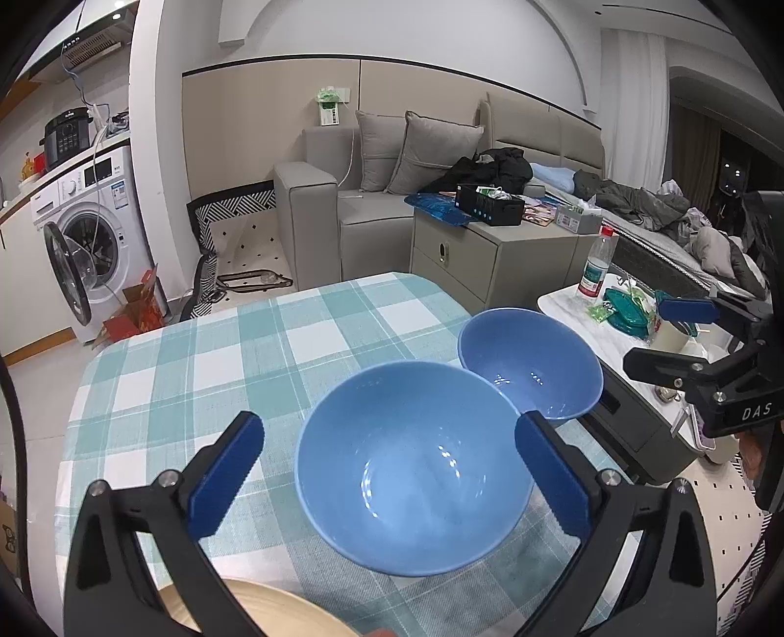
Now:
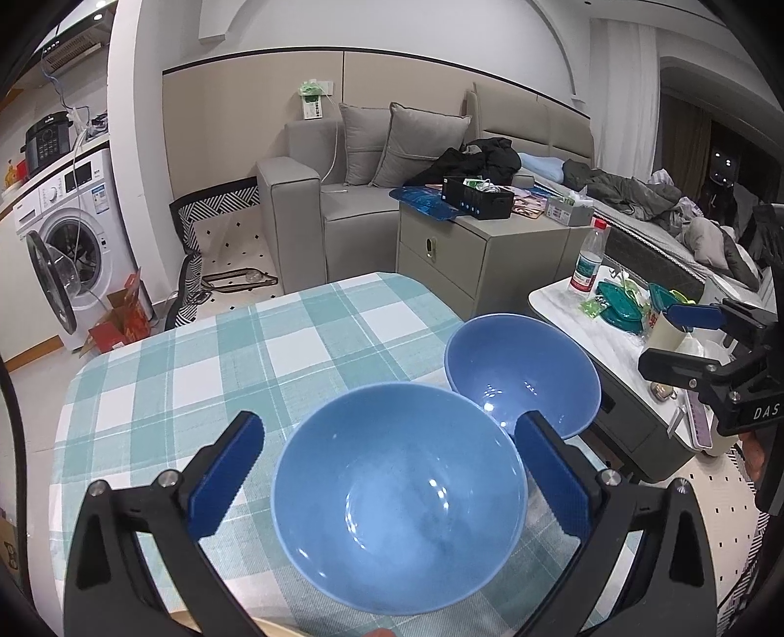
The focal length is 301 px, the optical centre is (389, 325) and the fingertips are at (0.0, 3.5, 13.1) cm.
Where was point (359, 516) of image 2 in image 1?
[375, 489]
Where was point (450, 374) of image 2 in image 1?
[463, 361]
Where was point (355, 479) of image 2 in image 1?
[370, 455]
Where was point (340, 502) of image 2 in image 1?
[357, 474]
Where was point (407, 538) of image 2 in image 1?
[420, 510]
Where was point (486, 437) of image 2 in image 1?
[497, 415]
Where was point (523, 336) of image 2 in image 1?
[529, 329]
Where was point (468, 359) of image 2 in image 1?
[479, 350]
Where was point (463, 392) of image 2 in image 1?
[475, 372]
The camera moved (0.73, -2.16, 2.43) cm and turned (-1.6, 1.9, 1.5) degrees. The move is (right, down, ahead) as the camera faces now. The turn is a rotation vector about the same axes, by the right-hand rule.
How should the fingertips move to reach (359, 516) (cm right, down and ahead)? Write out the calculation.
Same point in image 1: (375, 489)
Lens distortion: too large to triangulate
Depth ≈ 20.7 cm
Right of the camera ≈ -2.4 cm
Down from the camera ≈ 15.4 cm
From the fingertips = (right, down, depth) - fingertips = (-2.4, 15.4, 20.7) - (0.0, 3.5, 13.1) = (-2.4, 11.9, 7.6) cm
Between the fingers? no
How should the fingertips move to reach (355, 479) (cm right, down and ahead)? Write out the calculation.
Same point in image 1: (370, 455)
Lens distortion: too large to triangulate
Depth ≈ 22.6 cm
Right of the camera ≈ -2.9 cm
Down from the camera ≈ 12.8 cm
From the fingertips = (right, down, depth) - fingertips = (-2.9, 12.8, 22.6) - (0.0, 3.5, 13.1) = (-2.9, 9.3, 9.5) cm
Between the fingers? no
